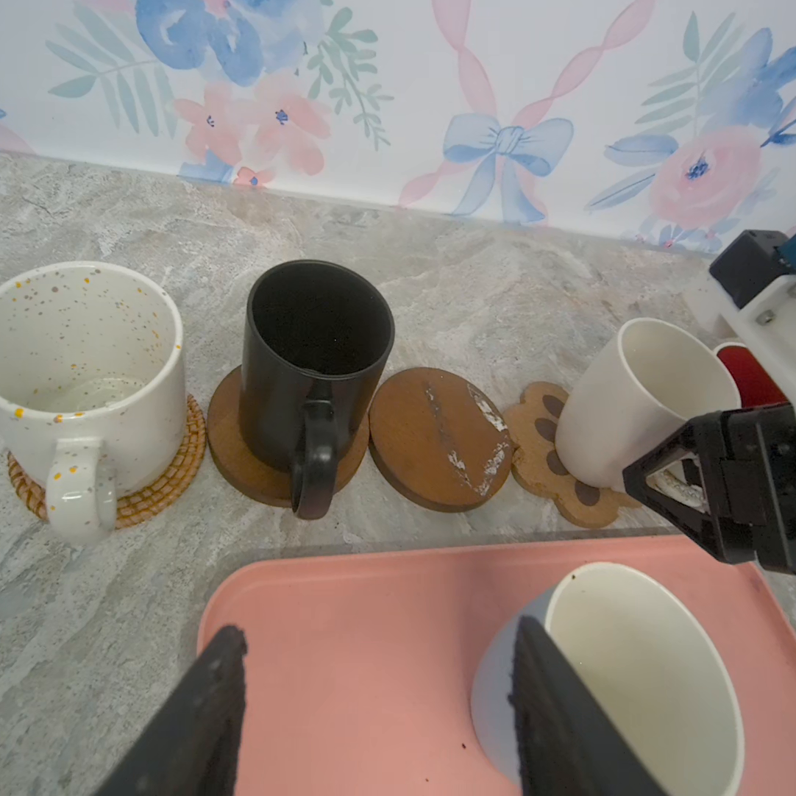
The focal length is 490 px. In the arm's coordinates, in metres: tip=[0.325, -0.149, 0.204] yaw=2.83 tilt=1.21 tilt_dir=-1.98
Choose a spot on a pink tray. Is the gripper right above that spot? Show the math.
Pink tray: at (332, 602)
Where the gripper would land: (275, 754)
Error right in the picture ≈ 0.023 m
Error up in the picture ≈ 0.064 m
Picture right, in the arm's axes = (cos(yaw), sin(yaw)) = (cos(2.83), sin(2.83)) = (-0.952, 0.307)
Picture up, in the arm's axes = (-sin(yaw), cos(yaw)) = (-0.307, -0.952)
Move = error right * picture right + error up * picture up = 0.023 * (-0.952, 0.307) + 0.064 * (-0.307, -0.952) = (-0.042, -0.054) m
Goal = tip + move = (0.325, -0.149) + (-0.042, -0.054) = (0.283, -0.203) m
Length of the move = sqrt((-0.042)^2 + (-0.054)^2) = 0.068 m
Lined up (within 0.02 m)? 0.068 >= 0.02, so no
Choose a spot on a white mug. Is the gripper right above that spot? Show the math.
White mug: at (637, 404)
Where the gripper would land: (275, 754)
Error right in the picture ≈ 0.185 m
Error up in the picture ≈ 0.151 m
Picture right, in the arm's axes = (cos(yaw), sin(yaw)) = (cos(2.83), sin(2.83)) = (-0.952, 0.307)
Picture up, in the arm's axes = (-sin(yaw), cos(yaw)) = (-0.307, -0.952)
Move = error right * picture right + error up * picture up = 0.185 * (-0.952, 0.307) + 0.151 * (-0.307, -0.952) = (-0.222, -0.087) m
Goal = tip + move = (0.325, -0.149) + (-0.222, -0.087) = (0.103, -0.236) m
Length of the move = sqrt((-0.222)^2 + (-0.087)^2) = 0.238 m
Lined up (within 0.02 m)? 0.238 >= 0.02, so no
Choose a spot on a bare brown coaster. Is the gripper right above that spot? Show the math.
Bare brown coaster: at (438, 437)
Where the gripper would land: (275, 754)
Error right in the picture ≈ 0.093 m
Error up in the picture ≈ 0.171 m
Picture right, in the arm's axes = (cos(yaw), sin(yaw)) = (cos(2.83), sin(2.83)) = (-0.952, 0.307)
Picture up, in the arm's axes = (-sin(yaw), cos(yaw)) = (-0.307, -0.952)
Move = error right * picture right + error up * picture up = 0.093 * (-0.952, 0.307) + 0.171 * (-0.307, -0.952) = (-0.141, -0.134) m
Goal = tip + move = (0.325, -0.149) + (-0.141, -0.134) = (0.184, -0.283) m
Length of the move = sqrt((-0.141)^2 + (-0.134)^2) = 0.195 m
Lined up (within 0.02 m)? 0.195 >= 0.02, so no
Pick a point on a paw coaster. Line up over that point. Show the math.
Paw coaster: at (538, 422)
Where the gripper would land: (275, 754)
Error right in the picture ≈ 0.181 m
Error up in the picture ≈ 0.200 m
Picture right, in the arm's axes = (cos(yaw), sin(yaw)) = (cos(2.83), sin(2.83)) = (-0.952, 0.307)
Picture up, in the arm's axes = (-sin(yaw), cos(yaw)) = (-0.307, -0.952)
Move = error right * picture right + error up * picture up = 0.181 * (-0.952, 0.307) + 0.200 * (-0.307, -0.952) = (-0.234, -0.135) m
Goal = tip + move = (0.325, -0.149) + (-0.234, -0.135) = (0.091, -0.284) m
Length of the move = sqrt((-0.234)^2 + (-0.135)^2) = 0.270 m
Lined up to begin with (within 0.02 m)? 0.270 >= 0.02, so no
